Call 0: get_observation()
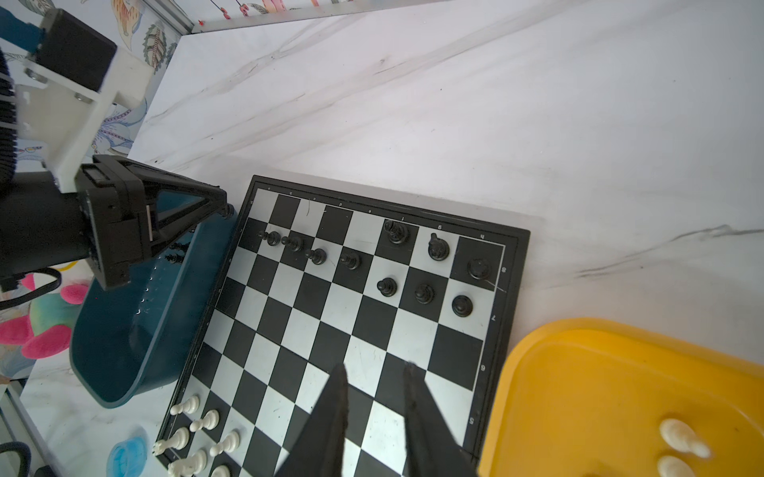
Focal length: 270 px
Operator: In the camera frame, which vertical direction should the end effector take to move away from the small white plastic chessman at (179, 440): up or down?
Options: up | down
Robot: up
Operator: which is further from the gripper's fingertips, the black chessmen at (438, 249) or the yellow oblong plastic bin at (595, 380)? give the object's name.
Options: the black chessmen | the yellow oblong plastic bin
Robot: the yellow oblong plastic bin
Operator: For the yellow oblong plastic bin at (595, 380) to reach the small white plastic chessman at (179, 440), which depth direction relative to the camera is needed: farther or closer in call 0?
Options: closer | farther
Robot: farther
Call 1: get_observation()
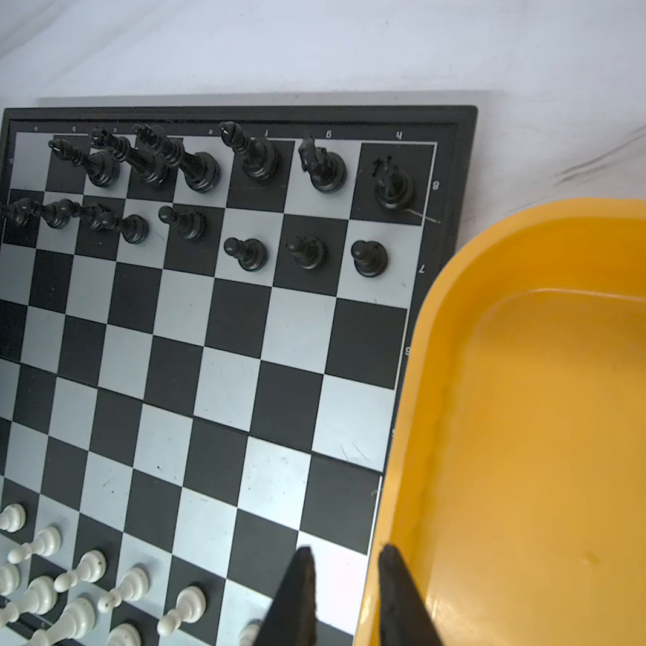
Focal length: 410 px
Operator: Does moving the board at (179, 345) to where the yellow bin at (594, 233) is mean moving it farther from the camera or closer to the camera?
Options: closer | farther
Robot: closer
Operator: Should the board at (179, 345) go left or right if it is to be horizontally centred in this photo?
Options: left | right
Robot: right
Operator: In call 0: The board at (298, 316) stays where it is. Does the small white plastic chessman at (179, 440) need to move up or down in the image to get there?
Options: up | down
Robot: up
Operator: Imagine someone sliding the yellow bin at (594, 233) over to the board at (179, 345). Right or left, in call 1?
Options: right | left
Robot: left
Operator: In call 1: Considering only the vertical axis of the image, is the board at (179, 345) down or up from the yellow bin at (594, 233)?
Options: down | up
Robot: down
